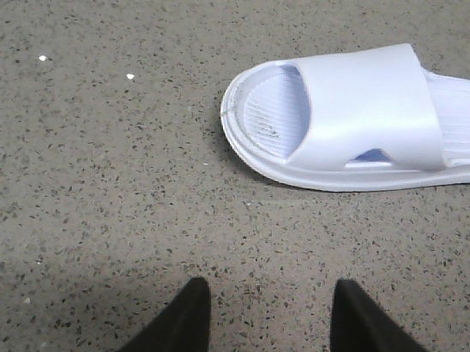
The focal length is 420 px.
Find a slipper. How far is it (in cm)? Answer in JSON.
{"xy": [361, 120], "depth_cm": 24.9}
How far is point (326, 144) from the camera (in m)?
0.25
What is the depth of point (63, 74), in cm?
26.8
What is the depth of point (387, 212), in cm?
28.2
